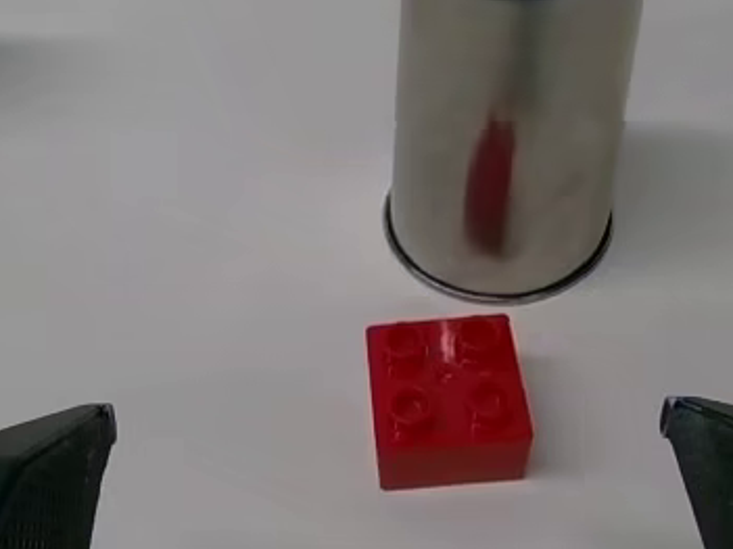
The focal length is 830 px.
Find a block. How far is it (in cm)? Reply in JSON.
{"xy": [447, 403], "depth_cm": 17.0}
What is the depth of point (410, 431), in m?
0.167
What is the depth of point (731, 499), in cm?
8.8
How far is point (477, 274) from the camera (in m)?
0.204
